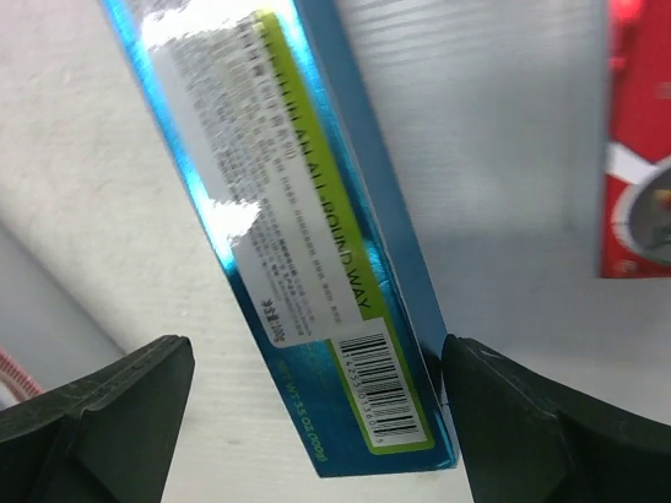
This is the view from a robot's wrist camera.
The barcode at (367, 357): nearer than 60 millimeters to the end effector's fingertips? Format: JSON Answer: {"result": true}
